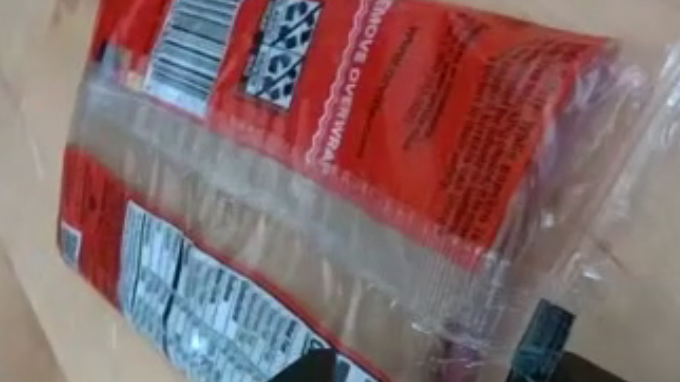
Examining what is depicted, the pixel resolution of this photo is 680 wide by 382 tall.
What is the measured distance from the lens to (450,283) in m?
0.121

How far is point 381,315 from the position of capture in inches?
5.08

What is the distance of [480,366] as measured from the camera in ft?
0.384

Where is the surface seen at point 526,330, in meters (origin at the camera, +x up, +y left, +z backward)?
(-0.024, -0.032, -0.115)

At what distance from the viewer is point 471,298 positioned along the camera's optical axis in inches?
4.65

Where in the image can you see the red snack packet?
(326, 193)

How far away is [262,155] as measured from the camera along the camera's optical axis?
156mm

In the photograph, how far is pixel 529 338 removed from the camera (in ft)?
0.376

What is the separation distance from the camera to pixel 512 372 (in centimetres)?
11.5

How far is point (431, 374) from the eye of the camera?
0.120 metres
